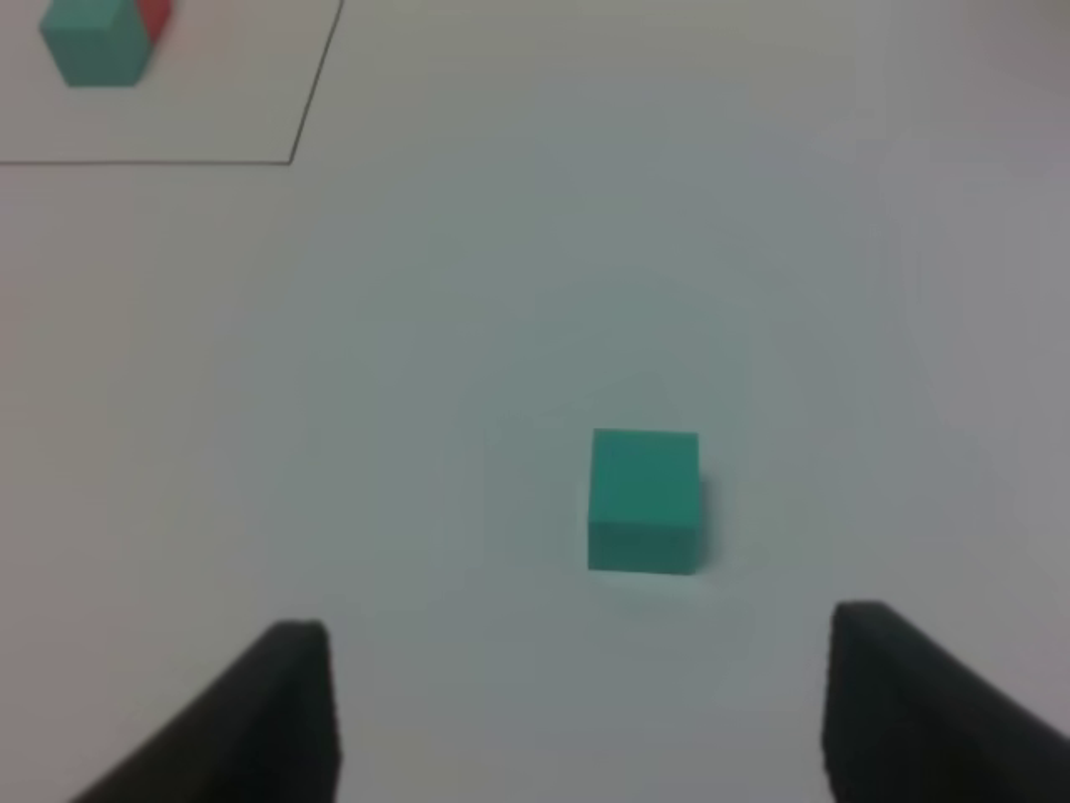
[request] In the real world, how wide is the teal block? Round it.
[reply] About 0.04 meters.
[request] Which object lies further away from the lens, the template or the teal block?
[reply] The template.
